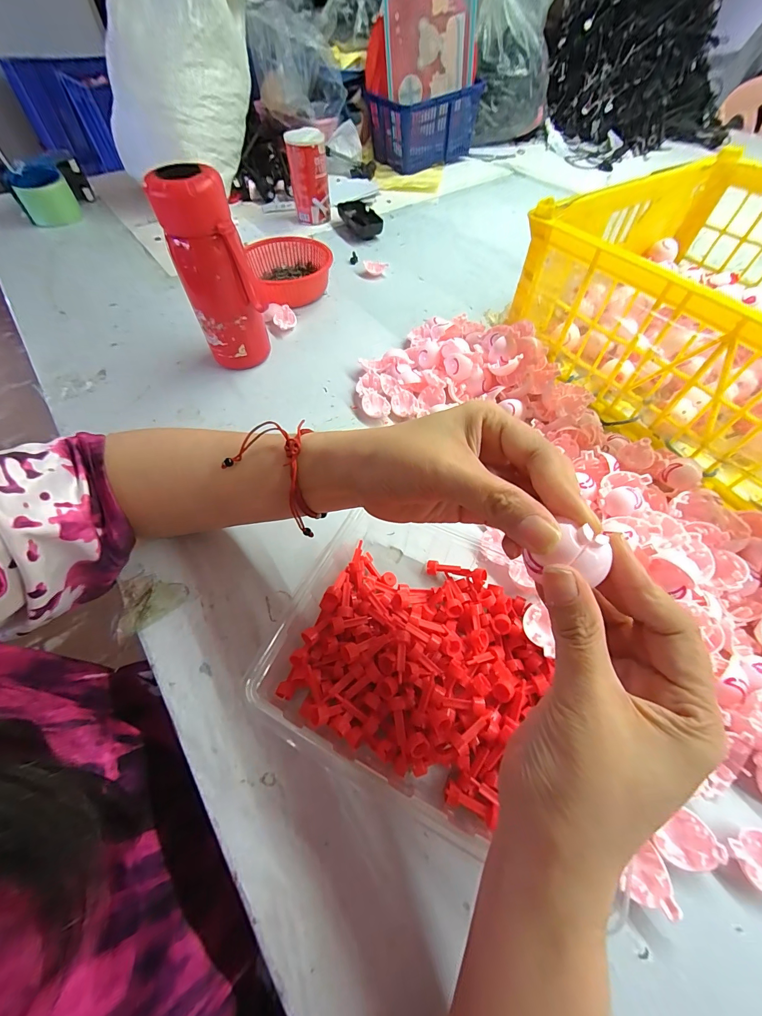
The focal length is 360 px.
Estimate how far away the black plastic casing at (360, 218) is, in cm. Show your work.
Edge pixels: (340, 203), (374, 239)
True size ≈ 9.1 cm
Size in pixels = √((374 - 340)² + (239 - 203)²) = 50 px
Depth = focal length × true size / size in pixels = 360 × 9.1 / 50 = 65.5 cm
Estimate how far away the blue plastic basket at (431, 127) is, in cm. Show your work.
Edge pixels: (364, 98), (481, 98)
True size ≈ 26.5 cm
Size in pixels = 481 - 364 = 117 px
Depth = focal length × true size / size in pixels = 360 × 26.5 / 117 = 81.5 cm
